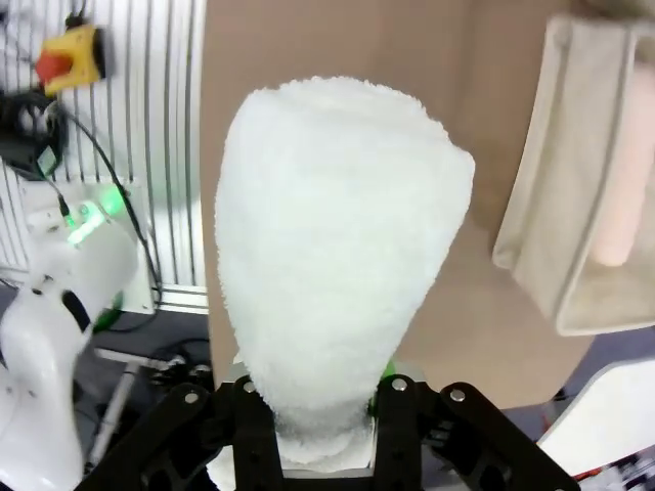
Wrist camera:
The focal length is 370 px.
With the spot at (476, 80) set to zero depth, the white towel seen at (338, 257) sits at -0.214 metres.
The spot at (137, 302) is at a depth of 0.557 metres.
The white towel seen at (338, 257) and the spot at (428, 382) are 0.473 metres apart.
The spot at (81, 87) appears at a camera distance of 0.400 metres.
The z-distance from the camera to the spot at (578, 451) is 0.744 metres.
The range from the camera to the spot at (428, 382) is 0.495 metres.
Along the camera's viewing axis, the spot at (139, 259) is 0.518 metres out.
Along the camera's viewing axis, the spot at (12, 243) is 0.499 metres out.
